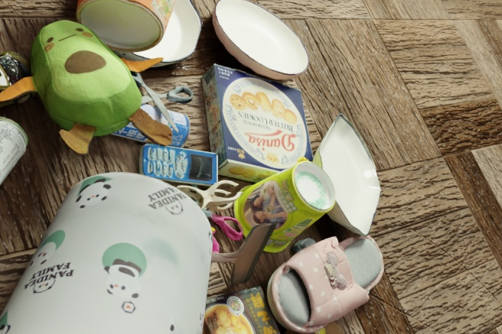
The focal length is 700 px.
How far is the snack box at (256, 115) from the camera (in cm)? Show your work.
Opposite edges: (253, 75), (253, 182)
Real span parallel to the image plane ~ 17.2 cm
Apparent span = 182 - 75 = 107 px
Depth = focal length * real span / apparent span = 700 * 17.2 / 107 = 112.5 cm
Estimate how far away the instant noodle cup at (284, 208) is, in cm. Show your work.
Opposite edges: (244, 233), (321, 168)
Real span parallel to the image plane ~ 14.8 cm
Apparent span = sqrt((321 - 244)**2 + (233 - 168)**2) = 101 px
Depth = focal length * real span / apparent span = 700 * 14.8 / 101 = 102.6 cm
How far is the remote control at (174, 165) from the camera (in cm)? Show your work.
Opposite edges: (140, 159), (218, 170)
Real span parallel to the image plane ~ 11.2 cm
Apparent span = sqrt((218 - 140)**2 + (170 - 159)**2) = 79 px
Depth = focal length * real span / apparent span = 700 * 11.2 / 79 = 99.2 cm
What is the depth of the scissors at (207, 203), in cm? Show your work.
Opposite edges: (181, 184), (219, 252)
Real span parallel to the image plane ~ 11.2 cm
Apparent span = sqrt((219 - 181)**2 + (252 - 184)**2) = 78 px
Depth = focal length * real span / apparent span = 700 * 11.2 / 78 = 100.5 cm
